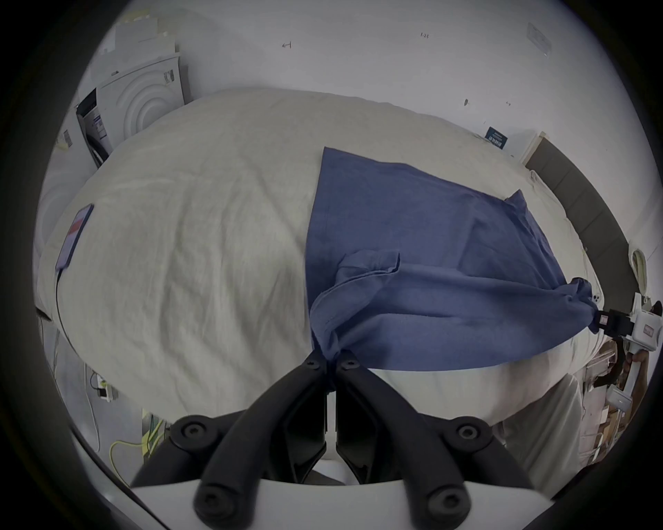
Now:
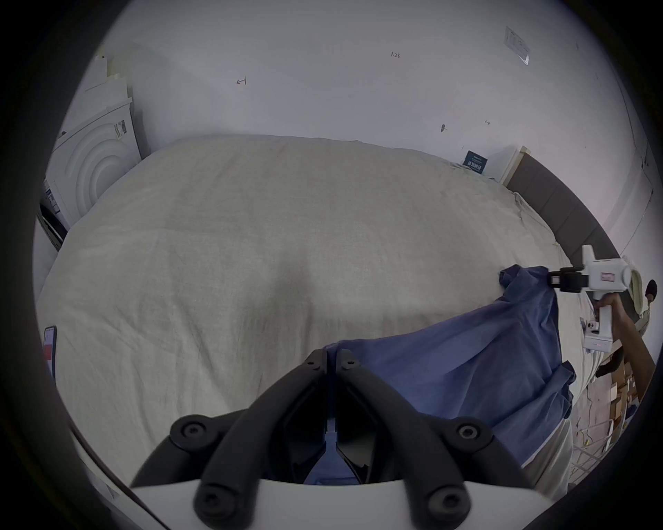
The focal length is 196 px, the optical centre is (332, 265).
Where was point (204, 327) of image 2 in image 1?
[264, 168]
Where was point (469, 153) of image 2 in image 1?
[490, 129]
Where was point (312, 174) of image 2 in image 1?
[349, 113]
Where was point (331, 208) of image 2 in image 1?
[365, 129]
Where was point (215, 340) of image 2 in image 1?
[272, 174]
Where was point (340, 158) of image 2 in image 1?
[373, 109]
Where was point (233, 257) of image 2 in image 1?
[290, 140]
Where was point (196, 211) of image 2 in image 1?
[256, 120]
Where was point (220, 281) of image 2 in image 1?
[279, 149]
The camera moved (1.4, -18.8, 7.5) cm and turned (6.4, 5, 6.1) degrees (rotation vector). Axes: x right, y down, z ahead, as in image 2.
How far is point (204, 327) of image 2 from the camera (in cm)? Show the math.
In image 1: (264, 168)
Lens distortion: too large to triangulate
Depth by eye ≈ 20.5 cm
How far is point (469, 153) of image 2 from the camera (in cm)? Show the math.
In image 1: (490, 129)
Lens distortion: too large to triangulate
Depth by eye ≈ 83.0 cm
